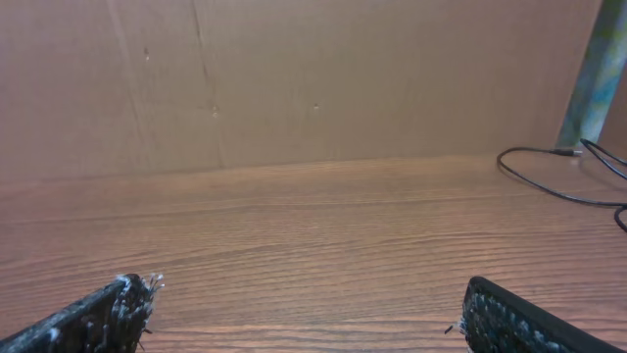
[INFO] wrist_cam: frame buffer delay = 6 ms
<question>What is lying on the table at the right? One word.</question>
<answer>cable</answer>
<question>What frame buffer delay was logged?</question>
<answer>6 ms</answer>
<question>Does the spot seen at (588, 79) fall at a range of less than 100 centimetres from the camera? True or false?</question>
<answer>True</answer>
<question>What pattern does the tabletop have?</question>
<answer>wood grain</answer>
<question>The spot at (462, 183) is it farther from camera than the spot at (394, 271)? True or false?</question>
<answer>True</answer>
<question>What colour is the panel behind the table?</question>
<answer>beige-brown</answer>
